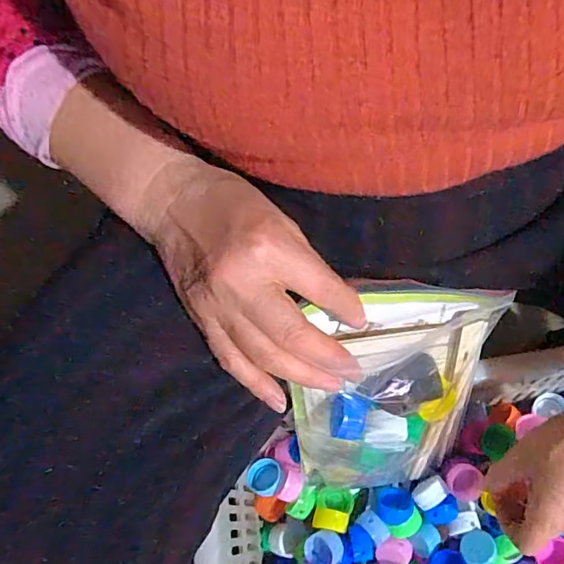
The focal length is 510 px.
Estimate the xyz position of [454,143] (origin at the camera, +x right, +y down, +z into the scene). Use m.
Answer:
(0.083, -0.064, 0.244)

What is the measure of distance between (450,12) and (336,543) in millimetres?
395

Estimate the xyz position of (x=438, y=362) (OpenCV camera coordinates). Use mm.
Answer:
(110, 57, 337)

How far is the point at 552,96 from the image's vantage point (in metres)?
0.207

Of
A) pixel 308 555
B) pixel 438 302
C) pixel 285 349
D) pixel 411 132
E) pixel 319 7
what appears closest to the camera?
pixel 319 7

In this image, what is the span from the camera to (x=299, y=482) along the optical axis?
1.452ft

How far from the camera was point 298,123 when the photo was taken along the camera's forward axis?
233mm

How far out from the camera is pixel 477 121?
0.735 ft

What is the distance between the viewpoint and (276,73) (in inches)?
8.60

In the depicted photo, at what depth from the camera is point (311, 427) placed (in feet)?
1.274

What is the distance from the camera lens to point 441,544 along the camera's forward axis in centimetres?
40.9

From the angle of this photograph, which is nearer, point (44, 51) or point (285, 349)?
point (285, 349)

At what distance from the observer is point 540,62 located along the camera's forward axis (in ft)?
0.644

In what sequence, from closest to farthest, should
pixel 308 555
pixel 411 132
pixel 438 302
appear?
pixel 411 132
pixel 438 302
pixel 308 555

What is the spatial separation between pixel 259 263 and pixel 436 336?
0.451ft

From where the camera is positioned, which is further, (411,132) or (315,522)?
(315,522)

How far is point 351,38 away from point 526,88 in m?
0.072

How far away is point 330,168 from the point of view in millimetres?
267

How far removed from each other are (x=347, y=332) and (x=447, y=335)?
68mm

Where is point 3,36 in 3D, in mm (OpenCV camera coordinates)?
(-141, -124, 330)

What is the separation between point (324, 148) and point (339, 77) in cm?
3.9

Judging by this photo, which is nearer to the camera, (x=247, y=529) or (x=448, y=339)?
(x=448, y=339)

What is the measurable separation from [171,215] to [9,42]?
124 mm
